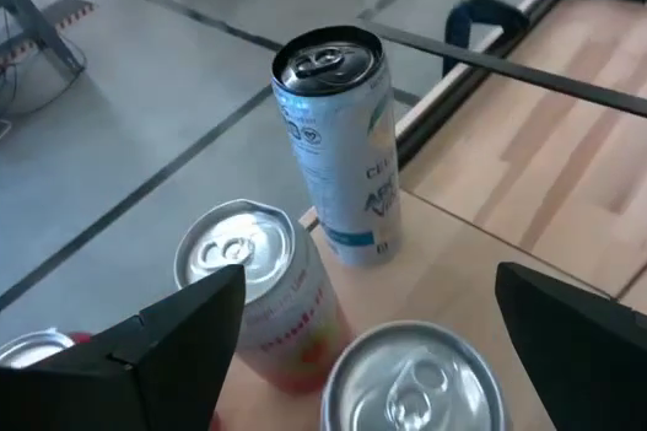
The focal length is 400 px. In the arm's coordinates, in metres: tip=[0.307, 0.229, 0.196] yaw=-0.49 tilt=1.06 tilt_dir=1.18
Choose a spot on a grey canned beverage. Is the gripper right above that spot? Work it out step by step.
Grey canned beverage: pixel (413, 381)
Spot straight below the gripper: (385, 334)
Offset right in the image ≈ 0.008 m
Offset up in the image ≈ -0.016 m
Image right, in the arm's axes = (cos(yaw), sin(yaw)) = (cos(-0.49), sin(-0.49)) = (0.882, -0.471)
Image up, in the arm's axes = (-sin(yaw), cos(yaw)) = (0.471, 0.882)
Move = offset right × image right + offset up × image up = 0.008 × (0.882, -0.471) + (-0.016) × (0.471, 0.882) = (0.000, -0.018) m
Goal = tip + move = (0.307, 0.229) + (0.000, -0.018) = (0.307, 0.211) m
Length of the move = √(0.000² + (-0.018)²) = 0.018 m
Lined up (within 0.02 m)? 0.018 < 0.02, so yes
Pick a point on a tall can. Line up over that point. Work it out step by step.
Tall can: pixel (330, 73)
Spot straight below the gripper: (385, 334)
Offset right in the image ≈ -0.013 m
Offset up in the image ≈ 0.107 m
Image right, in the arm's axes = (cos(yaw), sin(yaw)) = (cos(-0.49), sin(-0.49)) = (0.882, -0.471)
Image up, in the arm's axes = (-sin(yaw), cos(yaw)) = (0.471, 0.882)
Move = offset right × image right + offset up × image up = -0.013 × (0.882, -0.471) + 0.107 × (0.471, 0.882) = (0.039, 0.100) m
Goal = tip + move = (0.307, 0.229) + (0.039, 0.100) = (0.346, 0.329) m
Length of the move = √(0.039² + 0.100²) = 0.107 m
Lined up already (within 0.02 m)? 0.107 ≥ 0.02, so no
